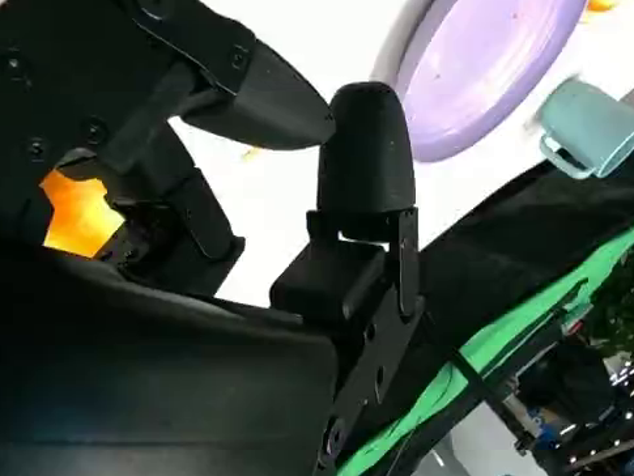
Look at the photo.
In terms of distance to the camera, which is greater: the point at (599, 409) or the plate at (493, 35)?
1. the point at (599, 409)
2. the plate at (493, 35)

1

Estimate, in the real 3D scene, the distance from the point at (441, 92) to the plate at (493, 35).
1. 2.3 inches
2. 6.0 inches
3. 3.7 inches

1

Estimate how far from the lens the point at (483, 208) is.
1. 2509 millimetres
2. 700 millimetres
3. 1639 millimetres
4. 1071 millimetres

4

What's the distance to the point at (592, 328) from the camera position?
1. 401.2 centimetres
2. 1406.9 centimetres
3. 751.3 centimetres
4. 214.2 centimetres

1

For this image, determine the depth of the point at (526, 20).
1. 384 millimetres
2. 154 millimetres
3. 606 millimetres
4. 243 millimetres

1

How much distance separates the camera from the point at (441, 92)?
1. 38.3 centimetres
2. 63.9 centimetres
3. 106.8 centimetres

1

